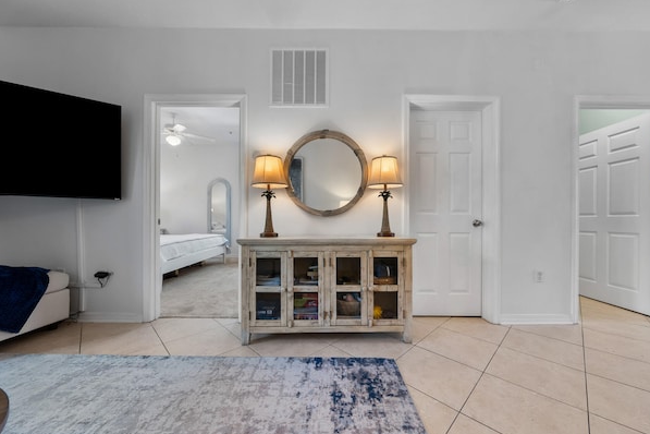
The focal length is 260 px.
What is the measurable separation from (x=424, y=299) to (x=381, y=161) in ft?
4.58

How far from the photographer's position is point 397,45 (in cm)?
244

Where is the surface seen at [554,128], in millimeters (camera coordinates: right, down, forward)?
(2114, -813, 2399)

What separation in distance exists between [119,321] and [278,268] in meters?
1.66

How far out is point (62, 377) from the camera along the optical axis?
5.07 ft

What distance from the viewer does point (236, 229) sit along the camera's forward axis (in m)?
5.85

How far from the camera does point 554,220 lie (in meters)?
2.38

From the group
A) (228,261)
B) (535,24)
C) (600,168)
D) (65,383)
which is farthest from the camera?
(228,261)

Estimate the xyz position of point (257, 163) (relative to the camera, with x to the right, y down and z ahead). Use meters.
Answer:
(-0.56, -0.45, 2.21)

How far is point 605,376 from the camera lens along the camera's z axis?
156 cm

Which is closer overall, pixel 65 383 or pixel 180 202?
pixel 65 383

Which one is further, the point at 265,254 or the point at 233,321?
the point at 233,321

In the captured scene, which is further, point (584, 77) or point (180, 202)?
point (180, 202)

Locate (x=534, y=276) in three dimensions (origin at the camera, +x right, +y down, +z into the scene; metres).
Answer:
(1.92, 0.55, 2.37)

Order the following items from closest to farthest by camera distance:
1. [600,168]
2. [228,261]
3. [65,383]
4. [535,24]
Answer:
[65,383] → [535,24] → [600,168] → [228,261]

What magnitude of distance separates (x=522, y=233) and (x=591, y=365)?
1.08m

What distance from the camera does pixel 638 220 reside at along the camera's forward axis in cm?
255

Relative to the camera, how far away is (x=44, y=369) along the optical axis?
5.36 feet

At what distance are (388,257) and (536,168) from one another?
5.52 feet

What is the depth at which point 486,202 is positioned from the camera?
2476 mm

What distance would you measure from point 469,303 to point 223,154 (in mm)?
5644

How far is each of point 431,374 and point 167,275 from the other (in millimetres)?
4097

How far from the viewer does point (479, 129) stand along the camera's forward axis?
2.54 meters
